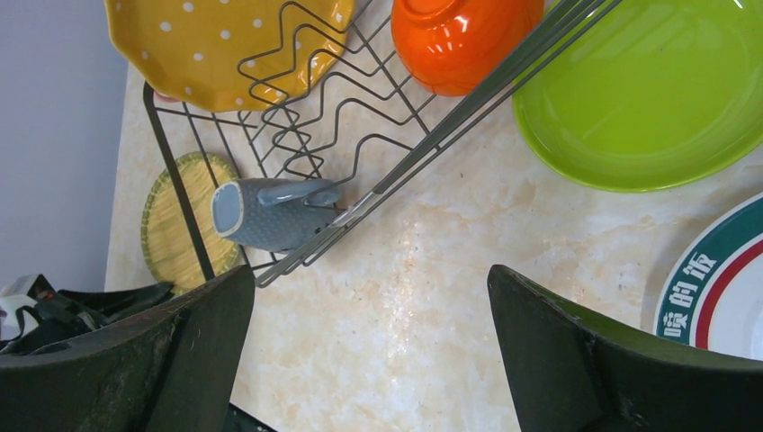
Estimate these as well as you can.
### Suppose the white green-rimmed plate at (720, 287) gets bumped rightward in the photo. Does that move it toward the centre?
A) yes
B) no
B) no

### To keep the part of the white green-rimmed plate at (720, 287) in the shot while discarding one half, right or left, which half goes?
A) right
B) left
B) left

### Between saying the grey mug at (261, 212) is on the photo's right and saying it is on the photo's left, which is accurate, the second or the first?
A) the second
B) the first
A) the second

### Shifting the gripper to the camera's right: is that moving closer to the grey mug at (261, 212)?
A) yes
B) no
B) no

